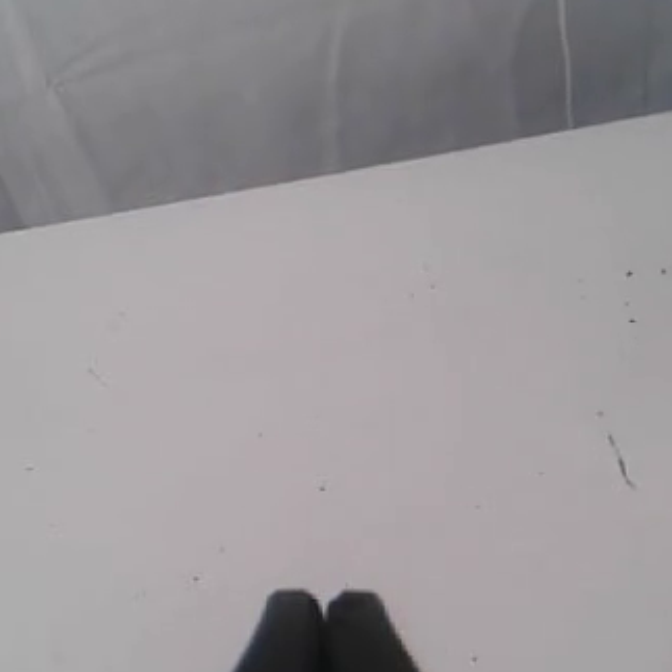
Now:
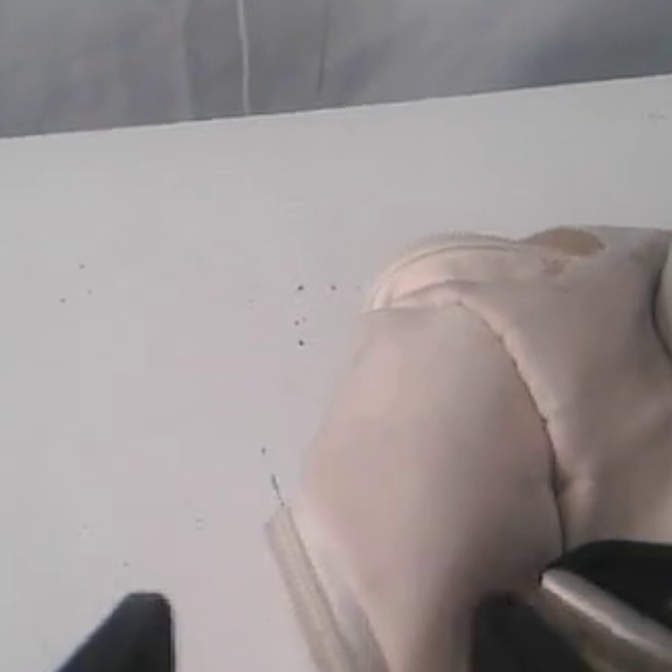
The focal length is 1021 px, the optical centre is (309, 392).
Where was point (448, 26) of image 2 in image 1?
out of view
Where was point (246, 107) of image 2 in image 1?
[571, 122]
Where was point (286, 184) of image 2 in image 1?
[612, 187]
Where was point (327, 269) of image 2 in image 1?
[656, 258]
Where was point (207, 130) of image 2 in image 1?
[534, 147]
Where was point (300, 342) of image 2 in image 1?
[631, 322]
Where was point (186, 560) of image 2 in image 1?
[529, 504]
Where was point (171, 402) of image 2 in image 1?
[510, 375]
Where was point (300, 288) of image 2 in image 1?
[629, 275]
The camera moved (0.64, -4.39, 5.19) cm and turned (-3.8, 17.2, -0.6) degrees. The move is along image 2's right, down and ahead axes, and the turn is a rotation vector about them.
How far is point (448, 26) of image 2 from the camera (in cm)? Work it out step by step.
Same point in image 1: out of view, so can't triangulate
Depth by eye ≈ 62.5 cm
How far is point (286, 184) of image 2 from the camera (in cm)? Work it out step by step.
Same point in image 1: (612, 187)
Lens distortion: small
Without the rotation = (612, 187) rotated by (3.8, -17.2, 0.6) degrees = (301, 127)
Parallax in y = 127 - 184 = -57 px
Pixels from centre = 127 - 392 = -265 px
Depth = (focal length · move down - pixels from centre · move ahead) / parallax = (1021 · (-4.39) - (-265) · 5.19) / (-57) = (-4482.19 - (-1375.35)) / (-57) = -3106.84 / (-57) = 54.5 cm
